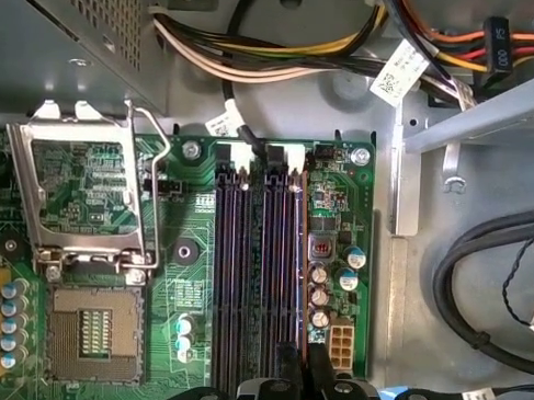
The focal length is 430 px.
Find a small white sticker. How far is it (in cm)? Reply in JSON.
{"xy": [407, 64], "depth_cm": 15.6}
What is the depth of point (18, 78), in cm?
13.5
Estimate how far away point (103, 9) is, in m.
0.118
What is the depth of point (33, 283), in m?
0.185
